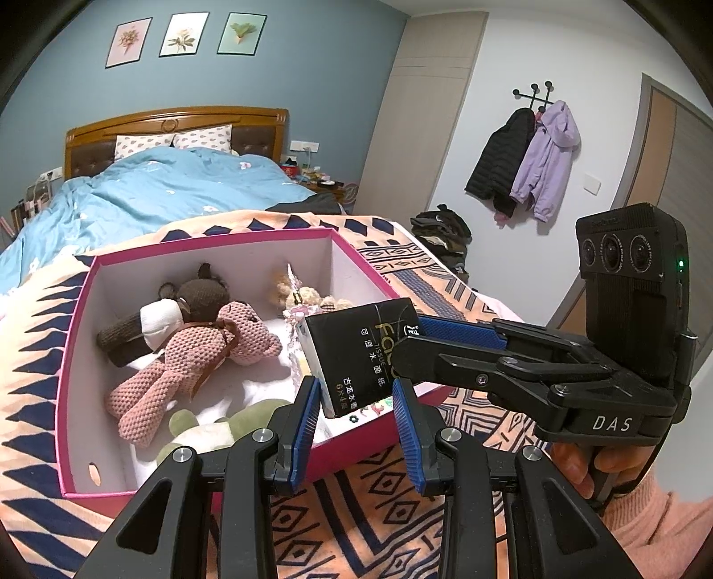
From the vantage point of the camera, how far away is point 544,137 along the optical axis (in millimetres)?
962

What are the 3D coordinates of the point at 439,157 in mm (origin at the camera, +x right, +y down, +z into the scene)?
(578, -1102, 1658)

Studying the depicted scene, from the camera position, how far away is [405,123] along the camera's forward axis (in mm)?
1795

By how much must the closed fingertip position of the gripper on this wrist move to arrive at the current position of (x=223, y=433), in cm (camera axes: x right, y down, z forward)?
(-9.6, 5.2, 3.6)

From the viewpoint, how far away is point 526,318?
1406 mm

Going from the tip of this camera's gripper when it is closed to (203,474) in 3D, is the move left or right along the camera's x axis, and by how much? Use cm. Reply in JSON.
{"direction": "left", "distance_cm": 4.5}

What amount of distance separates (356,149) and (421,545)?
8.530 ft

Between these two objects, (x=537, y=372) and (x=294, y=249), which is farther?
(x=294, y=249)

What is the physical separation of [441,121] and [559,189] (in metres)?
1.000

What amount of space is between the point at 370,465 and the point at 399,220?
82.86 inches

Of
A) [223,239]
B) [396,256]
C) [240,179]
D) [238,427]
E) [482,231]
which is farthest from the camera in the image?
[482,231]

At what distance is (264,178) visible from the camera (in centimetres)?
126.9

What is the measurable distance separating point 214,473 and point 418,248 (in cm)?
61.4

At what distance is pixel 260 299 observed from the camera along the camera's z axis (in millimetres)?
336

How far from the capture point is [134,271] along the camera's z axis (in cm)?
22.1

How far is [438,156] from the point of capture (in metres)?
1.662

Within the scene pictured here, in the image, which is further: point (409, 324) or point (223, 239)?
point (223, 239)

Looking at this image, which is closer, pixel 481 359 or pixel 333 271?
pixel 481 359

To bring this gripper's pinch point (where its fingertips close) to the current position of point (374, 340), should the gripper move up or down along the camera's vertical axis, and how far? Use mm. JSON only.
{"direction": "up", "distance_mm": 22}

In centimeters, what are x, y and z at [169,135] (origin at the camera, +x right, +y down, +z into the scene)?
(-127.1, -119.9, 122.3)

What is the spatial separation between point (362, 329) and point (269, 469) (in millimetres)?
76

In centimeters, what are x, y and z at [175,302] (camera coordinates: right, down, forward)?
(-18.5, -1.1, 23.3)

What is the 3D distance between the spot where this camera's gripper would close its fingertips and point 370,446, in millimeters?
95

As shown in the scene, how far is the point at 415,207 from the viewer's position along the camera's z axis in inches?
76.71

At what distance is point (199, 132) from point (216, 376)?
74.33 inches

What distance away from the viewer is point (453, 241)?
158.4cm

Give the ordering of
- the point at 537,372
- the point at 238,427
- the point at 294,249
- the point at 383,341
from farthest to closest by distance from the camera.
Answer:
1. the point at 294,249
2. the point at 238,427
3. the point at 383,341
4. the point at 537,372
